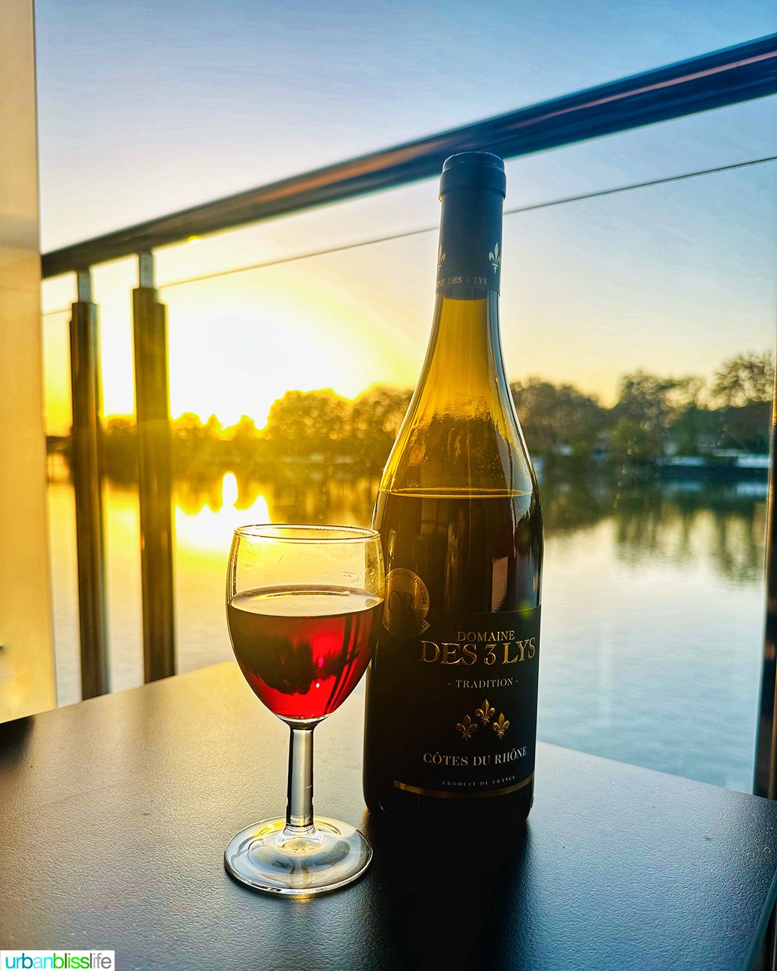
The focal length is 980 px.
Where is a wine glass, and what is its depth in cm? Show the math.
Pixel: (303, 683)
Edge pixels: (297, 895), (306, 525)
Apparent span = √((306 - 297)² + (895 - 525)²) = 370 px
True span ≈ 15.5 cm
Distance from the camera = focal length × true span / apparent span = 980 × 15.5 / 370 = 41.1 cm
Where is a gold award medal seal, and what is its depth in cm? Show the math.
Pixel: (405, 604)
Edge pixels: (403, 567), (406, 638)
Apparent span = √((406 - 403)² + (638 - 567)²) = 71 px
True span ≈ 3.2 cm
Distance from the camera = focal length × true span / apparent span = 980 × 3.2 / 71 = 44.2 cm
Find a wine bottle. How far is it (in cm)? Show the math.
Pixel: (456, 549)
Edge pixels: (447, 817), (471, 151)
Apparent span = √((471 - 447)² + (817 - 151)²) = 666 px
True span ≈ 30.1 cm
Distance from the camera = focal length × true span / apparent span = 980 × 30.1 / 666 = 44.3 cm
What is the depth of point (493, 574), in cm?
45.8
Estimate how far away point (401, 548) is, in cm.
47.2
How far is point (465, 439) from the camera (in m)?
0.49
